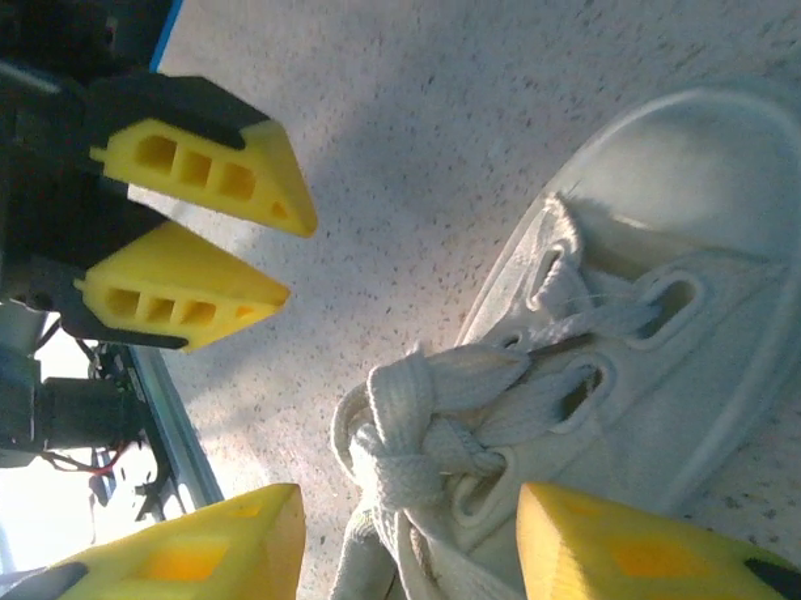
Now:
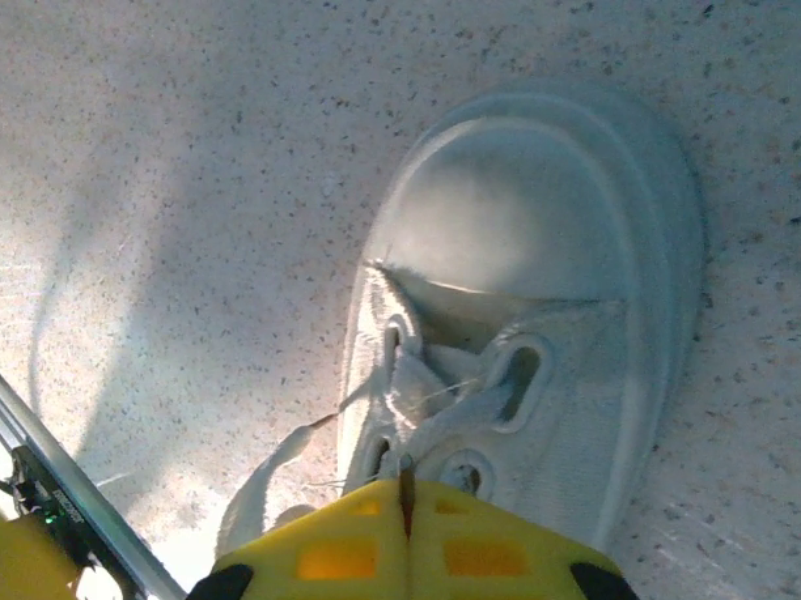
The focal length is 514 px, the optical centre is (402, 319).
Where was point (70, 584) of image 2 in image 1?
[112, 454]
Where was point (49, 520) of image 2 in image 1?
[118, 389]
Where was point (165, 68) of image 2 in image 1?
[377, 28]
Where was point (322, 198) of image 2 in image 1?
[484, 159]
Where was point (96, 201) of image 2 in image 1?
hidden
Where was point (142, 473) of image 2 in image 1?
[218, 369]
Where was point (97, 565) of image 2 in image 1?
[144, 441]
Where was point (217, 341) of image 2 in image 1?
[338, 264]
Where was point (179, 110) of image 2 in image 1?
[377, 64]
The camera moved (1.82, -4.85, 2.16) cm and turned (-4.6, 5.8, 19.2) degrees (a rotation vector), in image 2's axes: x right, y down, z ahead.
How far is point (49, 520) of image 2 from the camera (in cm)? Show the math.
In image 1: (118, 389)
Lens distortion: small
Corrected for the turn = (118, 389) rotated by (4.6, -5.8, -19.2) degrees = (87, 453)
Parallax in y = 453 - 520 = -67 px
Pixels from centre = 453 - 319 = 134 px
Depth = (focal length * move down - pixels from centre * move ahead) / parallax = (514 * (-4.85) - 134 * 2.16) / (-67) = (-2492.9 - 289.44) / (-67) = -2782.34 / (-67) = 41.5 cm
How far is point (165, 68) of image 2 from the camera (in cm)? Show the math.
In image 1: (377, 28)
Lens distortion: small
Corrected for the turn = (377, 28) rotated by (4.6, -5.8, -19.2) degrees = (214, 0)
Parallax in y = 0 - 68 = -68 px
Pixels from centre = 0 - 319 = -319 px
Depth = (focal length * move down - pixels from centre * move ahead) / parallax = (514 * (-4.85) - (-319) * 2.16) / (-68) = (-2492.9 - (-689.04)) / (-68) = -1803.86 / (-68) = 26.5 cm
